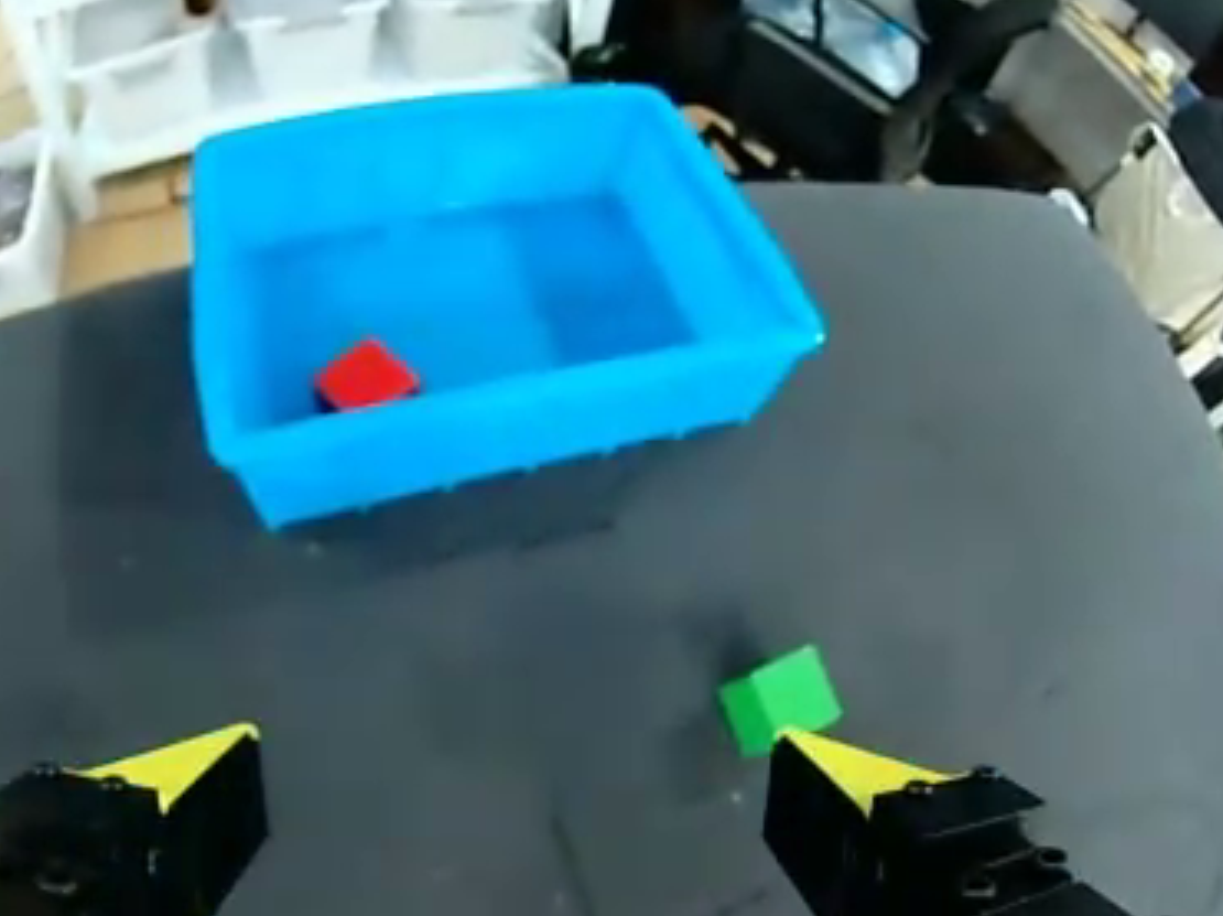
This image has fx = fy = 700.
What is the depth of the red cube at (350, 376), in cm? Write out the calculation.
Real span ≈ 3.4 cm
Edges: (316, 384), (404, 366)
Span in pixels = √((404 - 316)² + (384 - 366)²) = 90 px
Depth = focal length × real span / span in pixels = 700 × 3.4 / 90 = 26.4 cm
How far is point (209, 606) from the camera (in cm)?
24.3
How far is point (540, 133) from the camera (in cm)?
31.3
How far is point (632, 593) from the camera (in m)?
0.269
